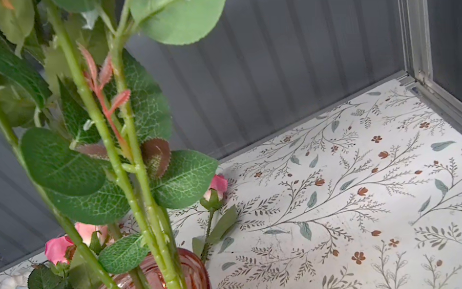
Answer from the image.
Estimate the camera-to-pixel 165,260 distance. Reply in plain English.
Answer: Looks like 0.186 m.
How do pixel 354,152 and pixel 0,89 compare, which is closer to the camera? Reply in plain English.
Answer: Pixel 0,89, I think.
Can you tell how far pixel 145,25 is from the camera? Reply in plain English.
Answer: That's 0.146 m.
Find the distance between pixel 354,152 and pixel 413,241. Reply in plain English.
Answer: Estimated: 0.190 m.
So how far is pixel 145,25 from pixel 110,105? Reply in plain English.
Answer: I'd say 0.038 m.
